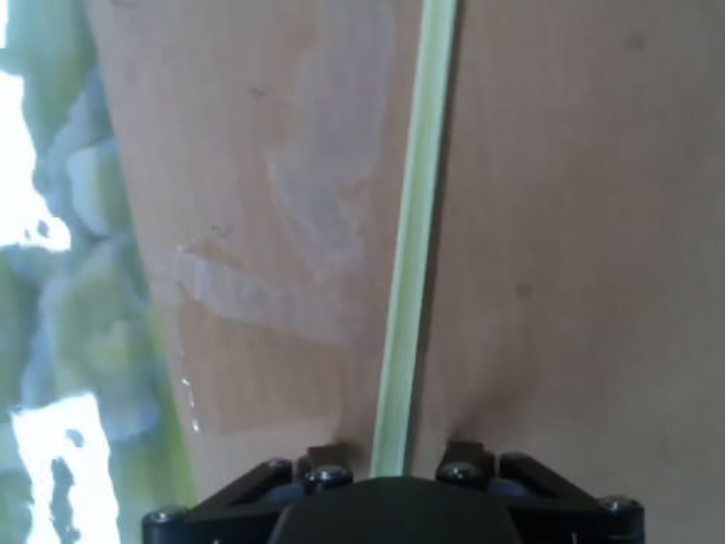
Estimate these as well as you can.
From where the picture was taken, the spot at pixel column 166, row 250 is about 25 cm away.
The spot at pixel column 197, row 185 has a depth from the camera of 25 cm.
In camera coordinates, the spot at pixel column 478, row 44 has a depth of 23 cm.
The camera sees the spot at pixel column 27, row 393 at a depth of 27 cm.
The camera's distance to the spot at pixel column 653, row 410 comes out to 25 cm.
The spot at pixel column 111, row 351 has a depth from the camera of 27 cm.
